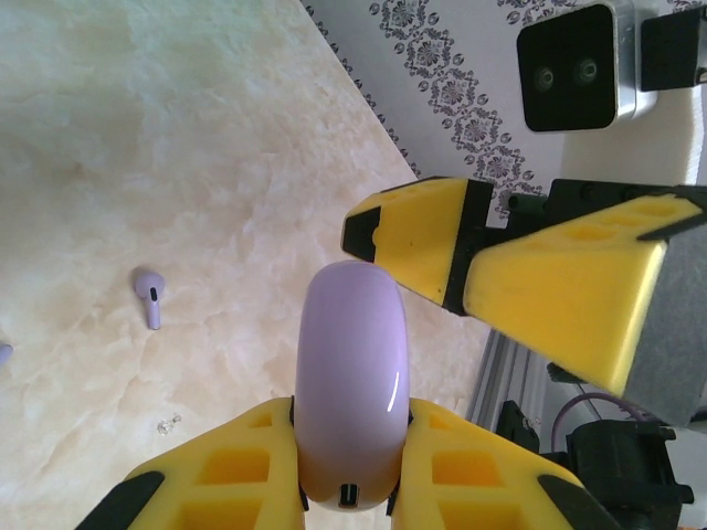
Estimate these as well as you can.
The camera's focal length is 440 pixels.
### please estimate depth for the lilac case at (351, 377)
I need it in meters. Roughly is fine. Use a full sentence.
The estimated depth of the lilac case at (351, 377) from the camera is 0.07 m.

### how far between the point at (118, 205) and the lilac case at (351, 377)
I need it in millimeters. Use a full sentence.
The 3D distance between the point at (118, 205) and the lilac case at (351, 377) comes to 241 mm.

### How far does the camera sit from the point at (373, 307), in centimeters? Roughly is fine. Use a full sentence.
Along the camera's viewing axis, the point at (373, 307) is 8 cm out.

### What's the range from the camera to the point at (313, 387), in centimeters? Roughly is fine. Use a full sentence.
The point at (313, 387) appears at a camera distance of 7 cm.

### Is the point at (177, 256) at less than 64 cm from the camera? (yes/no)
Yes

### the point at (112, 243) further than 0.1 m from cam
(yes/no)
Yes

